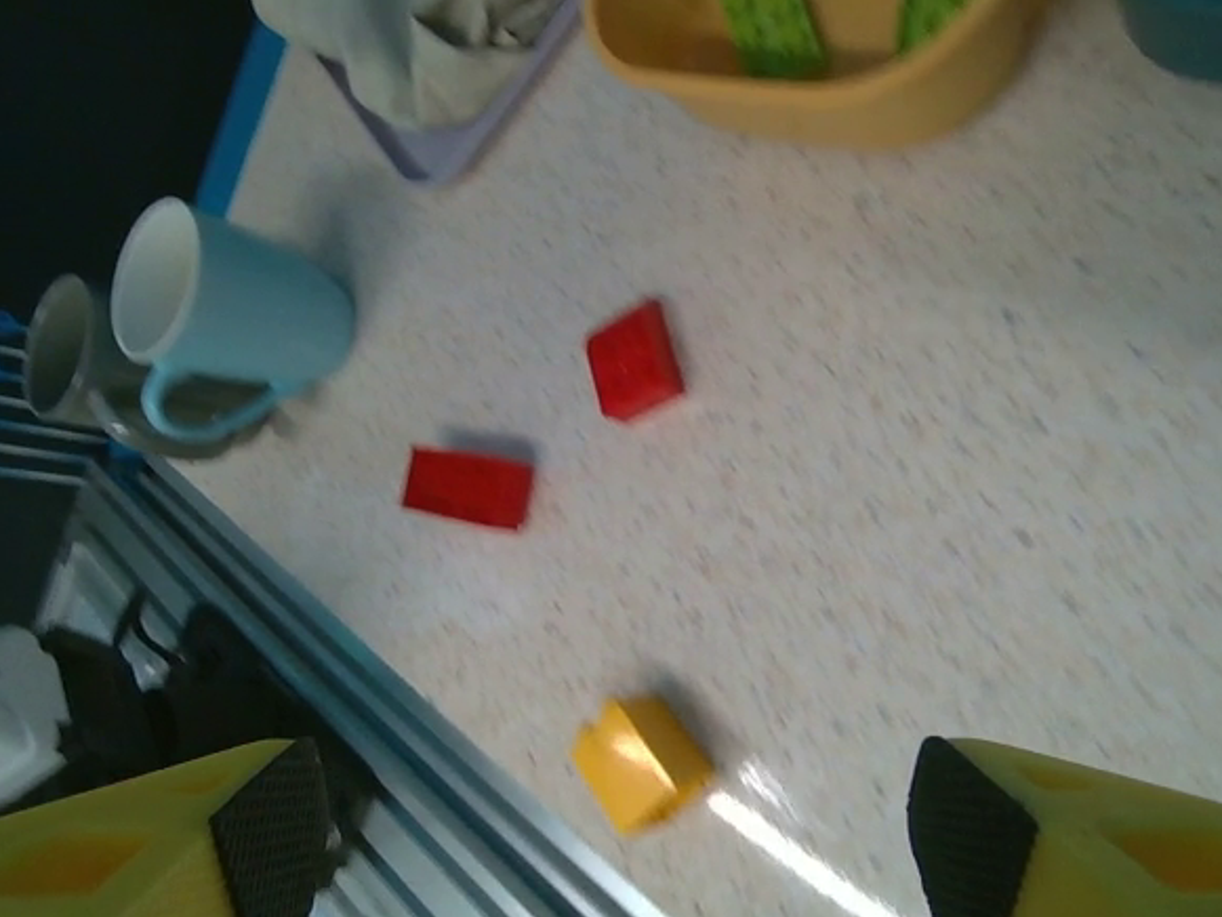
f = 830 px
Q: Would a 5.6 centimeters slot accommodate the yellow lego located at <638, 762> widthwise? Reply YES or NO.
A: YES
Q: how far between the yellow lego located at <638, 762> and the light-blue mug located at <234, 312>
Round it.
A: Just about 29 centimeters.
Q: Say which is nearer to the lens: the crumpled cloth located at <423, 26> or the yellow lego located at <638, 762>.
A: Going with the yellow lego.
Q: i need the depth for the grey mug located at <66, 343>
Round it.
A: 46 centimeters, roughly.
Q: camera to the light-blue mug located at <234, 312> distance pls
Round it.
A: That's 41 centimeters.
